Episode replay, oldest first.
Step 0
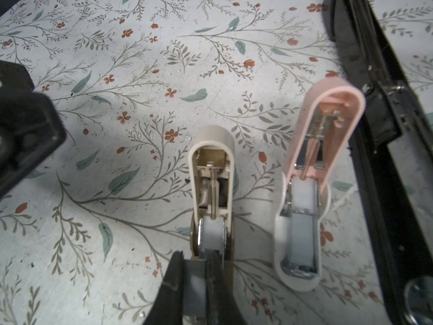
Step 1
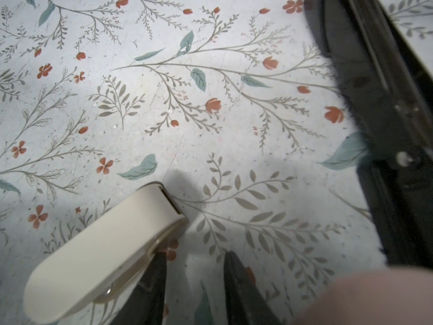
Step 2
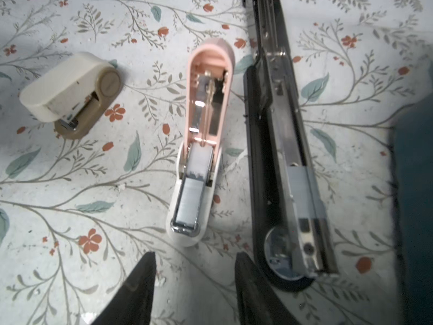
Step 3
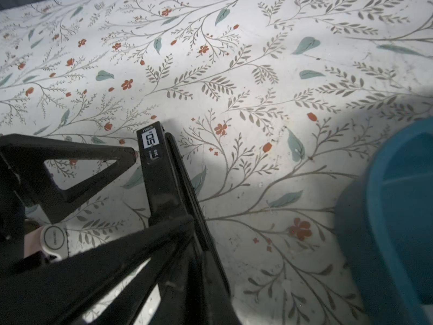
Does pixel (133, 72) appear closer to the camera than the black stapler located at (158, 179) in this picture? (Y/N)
N.
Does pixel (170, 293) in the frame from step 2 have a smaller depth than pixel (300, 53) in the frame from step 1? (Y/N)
Y.
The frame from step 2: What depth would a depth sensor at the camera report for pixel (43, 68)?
~6.3 inches.
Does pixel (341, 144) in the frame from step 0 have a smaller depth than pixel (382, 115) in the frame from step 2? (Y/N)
Y.
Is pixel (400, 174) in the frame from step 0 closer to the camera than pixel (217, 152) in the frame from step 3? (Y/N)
Y.
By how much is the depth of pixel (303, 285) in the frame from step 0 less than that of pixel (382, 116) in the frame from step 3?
2.3 inches.
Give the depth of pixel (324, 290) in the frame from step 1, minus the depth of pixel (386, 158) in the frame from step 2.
-2.0 inches.
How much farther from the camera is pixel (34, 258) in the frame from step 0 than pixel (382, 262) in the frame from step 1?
1.3 inches.
